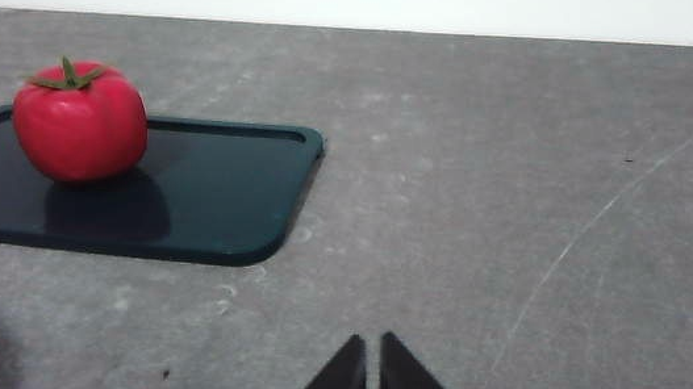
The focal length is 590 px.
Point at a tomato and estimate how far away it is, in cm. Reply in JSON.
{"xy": [79, 114], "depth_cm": 34.9}
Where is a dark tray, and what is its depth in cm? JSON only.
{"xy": [215, 192], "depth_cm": 38.2}
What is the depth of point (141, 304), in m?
0.301
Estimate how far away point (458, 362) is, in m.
0.272
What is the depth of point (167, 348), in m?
0.276
